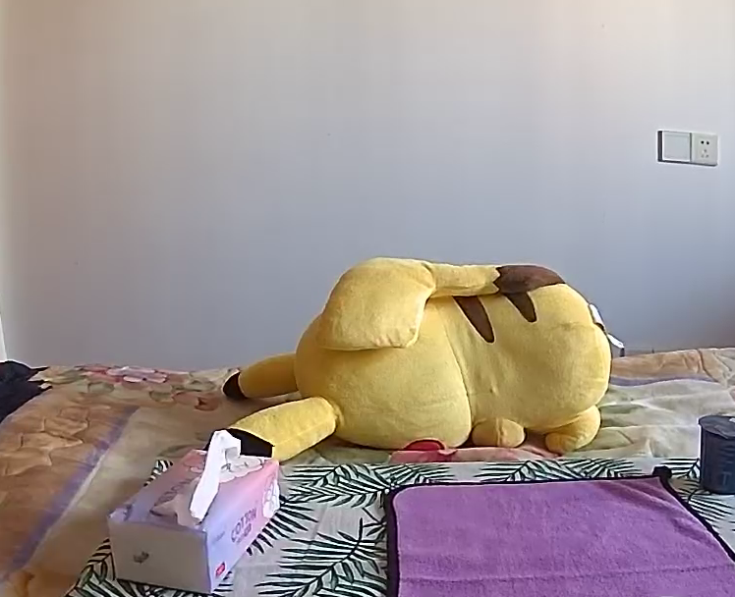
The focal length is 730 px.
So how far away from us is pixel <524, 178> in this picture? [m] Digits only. 1.793
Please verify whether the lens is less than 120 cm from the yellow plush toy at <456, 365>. Yes
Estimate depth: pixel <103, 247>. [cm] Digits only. 185.9
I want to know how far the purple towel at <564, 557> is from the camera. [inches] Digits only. 20.6
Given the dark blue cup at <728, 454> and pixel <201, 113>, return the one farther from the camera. pixel <201, 113>
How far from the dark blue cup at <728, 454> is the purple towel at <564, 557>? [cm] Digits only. 22.6
